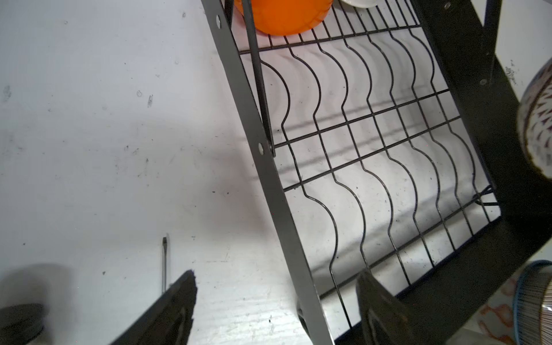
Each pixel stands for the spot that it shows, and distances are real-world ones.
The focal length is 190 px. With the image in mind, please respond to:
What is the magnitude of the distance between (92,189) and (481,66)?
405 mm

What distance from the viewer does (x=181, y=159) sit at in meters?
0.175

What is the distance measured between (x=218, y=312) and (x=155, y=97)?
0.185 m

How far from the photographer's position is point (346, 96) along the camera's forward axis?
0.215 meters

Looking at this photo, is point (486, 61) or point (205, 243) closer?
point (205, 243)

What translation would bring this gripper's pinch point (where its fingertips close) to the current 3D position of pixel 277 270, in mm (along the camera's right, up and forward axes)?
(4, -38, 86)

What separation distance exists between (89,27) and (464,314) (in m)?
0.378

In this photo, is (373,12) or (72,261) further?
(373,12)

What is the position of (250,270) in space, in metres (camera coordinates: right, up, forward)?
(-0.022, -0.086, 0.174)

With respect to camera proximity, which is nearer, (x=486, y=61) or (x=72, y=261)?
(x=72, y=261)

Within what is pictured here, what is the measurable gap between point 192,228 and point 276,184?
0.094m

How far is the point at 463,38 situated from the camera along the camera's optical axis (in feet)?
0.748

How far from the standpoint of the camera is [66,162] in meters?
0.153

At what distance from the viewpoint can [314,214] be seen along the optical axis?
0.193m

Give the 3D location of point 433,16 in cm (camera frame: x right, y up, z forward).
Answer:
(20.2, 18.0, 24.5)

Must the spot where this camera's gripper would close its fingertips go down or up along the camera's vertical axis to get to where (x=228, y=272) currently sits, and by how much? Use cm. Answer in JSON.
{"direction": "down", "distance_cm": 3.5}

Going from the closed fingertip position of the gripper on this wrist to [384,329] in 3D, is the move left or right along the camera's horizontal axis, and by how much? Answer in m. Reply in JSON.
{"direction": "right", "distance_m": 0.041}

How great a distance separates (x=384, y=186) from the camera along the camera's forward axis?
0.647ft

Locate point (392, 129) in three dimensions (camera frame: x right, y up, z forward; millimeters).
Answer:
(140, 43, 229)

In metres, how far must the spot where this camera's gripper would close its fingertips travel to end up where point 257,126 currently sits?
0.085

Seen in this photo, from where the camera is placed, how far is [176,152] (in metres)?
0.175

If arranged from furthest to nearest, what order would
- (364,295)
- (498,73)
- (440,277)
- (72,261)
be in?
(498,73)
(440,277)
(72,261)
(364,295)

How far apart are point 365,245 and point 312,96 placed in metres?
0.154

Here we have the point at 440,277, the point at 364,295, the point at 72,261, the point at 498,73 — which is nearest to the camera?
the point at 364,295

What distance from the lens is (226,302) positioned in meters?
0.165

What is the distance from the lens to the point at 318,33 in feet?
0.703

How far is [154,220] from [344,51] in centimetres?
26.0
